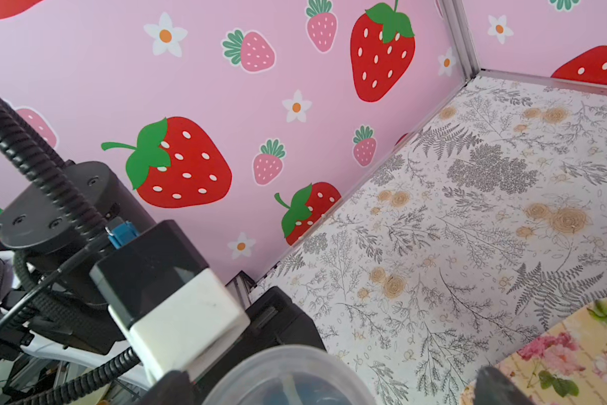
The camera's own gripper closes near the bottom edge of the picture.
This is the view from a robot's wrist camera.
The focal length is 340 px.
How far across, left or right, is the flowered tray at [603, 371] from the jaws? [inches] Positive means right. +11
What is the depth gap between the gripper fingertips and the flowered tray, along the approach direction only? [inches] 7
